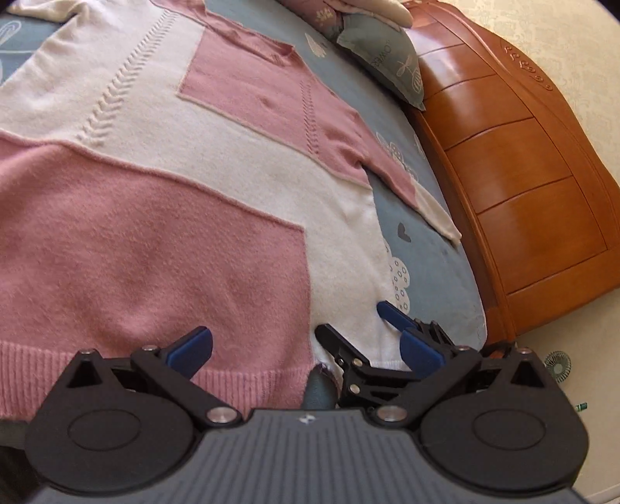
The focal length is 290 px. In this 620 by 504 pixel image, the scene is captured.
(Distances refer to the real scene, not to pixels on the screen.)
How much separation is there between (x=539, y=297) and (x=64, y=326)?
907 mm

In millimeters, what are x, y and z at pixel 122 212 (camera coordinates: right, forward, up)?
(-110, 144, 30)

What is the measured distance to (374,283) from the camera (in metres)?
0.321

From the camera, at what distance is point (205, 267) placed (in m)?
0.177

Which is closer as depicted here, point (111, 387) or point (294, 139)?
point (111, 387)

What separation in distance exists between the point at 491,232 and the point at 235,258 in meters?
0.803

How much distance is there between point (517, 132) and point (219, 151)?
0.981 meters

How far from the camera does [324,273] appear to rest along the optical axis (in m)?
0.262

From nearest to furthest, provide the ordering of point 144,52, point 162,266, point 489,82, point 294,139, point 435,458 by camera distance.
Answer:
point 435,458
point 162,266
point 144,52
point 294,139
point 489,82

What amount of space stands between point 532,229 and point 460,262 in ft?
0.936

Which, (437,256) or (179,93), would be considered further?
(437,256)

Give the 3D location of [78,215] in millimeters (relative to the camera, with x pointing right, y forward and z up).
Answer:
(-129, 123, 26)

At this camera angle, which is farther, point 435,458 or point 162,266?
point 162,266

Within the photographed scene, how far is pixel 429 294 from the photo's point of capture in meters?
0.438

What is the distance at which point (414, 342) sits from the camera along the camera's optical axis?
0.125m

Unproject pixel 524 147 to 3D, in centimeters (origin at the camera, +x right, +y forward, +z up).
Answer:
(70.7, 69.0, 37.3)

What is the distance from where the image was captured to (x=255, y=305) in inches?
7.69

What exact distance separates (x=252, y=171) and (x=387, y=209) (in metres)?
0.255

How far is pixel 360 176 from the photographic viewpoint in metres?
0.383

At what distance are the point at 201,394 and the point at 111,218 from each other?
12.7 cm

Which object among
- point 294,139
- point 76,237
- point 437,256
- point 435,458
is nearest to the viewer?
point 435,458

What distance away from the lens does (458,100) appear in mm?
849

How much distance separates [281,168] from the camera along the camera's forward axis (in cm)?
27.4
